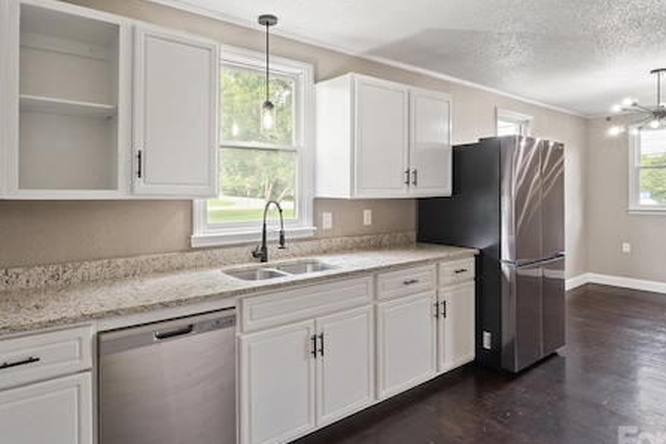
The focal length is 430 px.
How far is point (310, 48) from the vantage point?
125 inches

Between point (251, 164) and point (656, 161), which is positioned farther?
point (656, 161)

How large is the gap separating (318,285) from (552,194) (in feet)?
7.91

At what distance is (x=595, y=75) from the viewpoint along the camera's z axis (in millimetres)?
4332

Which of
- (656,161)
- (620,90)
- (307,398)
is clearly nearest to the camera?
(307,398)

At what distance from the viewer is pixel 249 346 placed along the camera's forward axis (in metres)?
2.15

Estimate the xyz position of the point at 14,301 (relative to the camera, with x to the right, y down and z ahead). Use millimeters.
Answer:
(-1354, 338, 1751)

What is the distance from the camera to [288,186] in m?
3.17

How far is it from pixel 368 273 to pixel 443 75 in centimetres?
248

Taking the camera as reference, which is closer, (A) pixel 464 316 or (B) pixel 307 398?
(B) pixel 307 398

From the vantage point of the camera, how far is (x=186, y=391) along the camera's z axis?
190 centimetres

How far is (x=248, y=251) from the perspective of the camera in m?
2.85

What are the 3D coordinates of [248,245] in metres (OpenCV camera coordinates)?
(-0.57, 0.15, 2.86)

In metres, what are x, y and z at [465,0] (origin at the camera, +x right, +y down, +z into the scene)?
(0.78, -1.32, 2.58)

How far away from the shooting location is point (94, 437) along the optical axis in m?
1.69

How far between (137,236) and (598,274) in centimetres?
663

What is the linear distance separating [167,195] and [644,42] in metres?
3.63

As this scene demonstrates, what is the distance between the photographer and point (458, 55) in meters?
3.64

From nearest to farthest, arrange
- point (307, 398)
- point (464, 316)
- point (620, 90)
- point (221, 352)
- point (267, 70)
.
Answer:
point (221, 352) < point (307, 398) < point (267, 70) < point (464, 316) < point (620, 90)

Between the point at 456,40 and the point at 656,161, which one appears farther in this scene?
the point at 656,161

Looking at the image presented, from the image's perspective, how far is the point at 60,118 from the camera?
81.2 inches

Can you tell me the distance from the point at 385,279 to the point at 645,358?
255 centimetres

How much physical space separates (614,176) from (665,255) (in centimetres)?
118
